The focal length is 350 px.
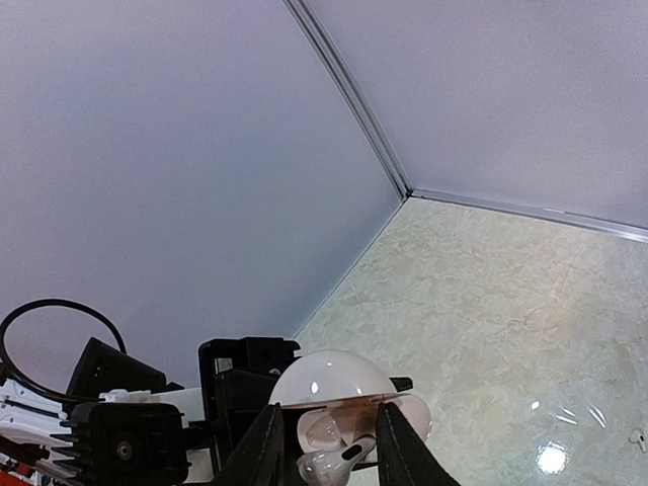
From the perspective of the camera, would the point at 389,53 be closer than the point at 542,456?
No

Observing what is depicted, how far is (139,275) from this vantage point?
20.90 inches

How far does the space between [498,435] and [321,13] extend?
77.6cm

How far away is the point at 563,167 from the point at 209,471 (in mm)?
631

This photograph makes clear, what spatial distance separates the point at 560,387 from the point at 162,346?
653 mm

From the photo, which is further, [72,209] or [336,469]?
[72,209]

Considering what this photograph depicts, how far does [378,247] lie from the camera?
759 millimetres

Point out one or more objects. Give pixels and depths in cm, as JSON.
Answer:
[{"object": "earbud", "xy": [334, 468], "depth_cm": 9.3}, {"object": "case lid", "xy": [334, 379], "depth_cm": 10.0}]

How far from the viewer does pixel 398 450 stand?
0.07 metres

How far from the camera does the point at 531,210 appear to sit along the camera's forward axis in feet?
1.95

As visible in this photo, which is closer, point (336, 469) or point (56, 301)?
point (336, 469)

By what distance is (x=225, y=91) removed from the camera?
0.56 m

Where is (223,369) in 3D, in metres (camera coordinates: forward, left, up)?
(0.166, 0.053, -0.066)

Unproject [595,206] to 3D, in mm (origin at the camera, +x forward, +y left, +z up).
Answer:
(484, -483, 64)

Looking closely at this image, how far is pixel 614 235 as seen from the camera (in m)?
0.45

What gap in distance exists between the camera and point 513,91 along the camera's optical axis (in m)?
0.46

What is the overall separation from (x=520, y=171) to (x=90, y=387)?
684 mm

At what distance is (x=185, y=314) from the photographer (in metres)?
0.59
